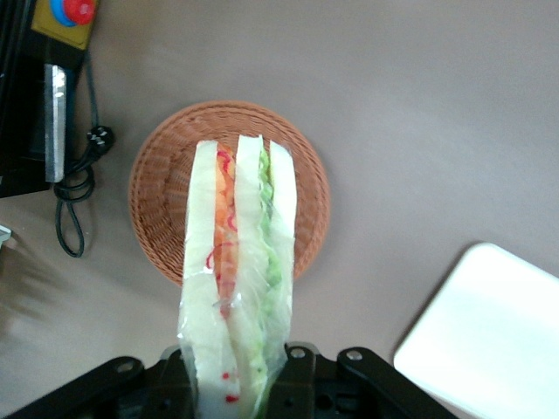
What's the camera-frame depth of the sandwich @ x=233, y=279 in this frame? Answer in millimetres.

Roughly 117mm from the viewpoint.

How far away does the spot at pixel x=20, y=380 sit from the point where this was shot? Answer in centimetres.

That's 64.9cm.

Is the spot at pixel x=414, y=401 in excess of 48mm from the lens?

yes

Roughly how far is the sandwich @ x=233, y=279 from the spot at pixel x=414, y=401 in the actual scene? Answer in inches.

Around 2.5in.

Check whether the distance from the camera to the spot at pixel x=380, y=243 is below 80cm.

yes

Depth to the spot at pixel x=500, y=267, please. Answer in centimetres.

52.6cm.

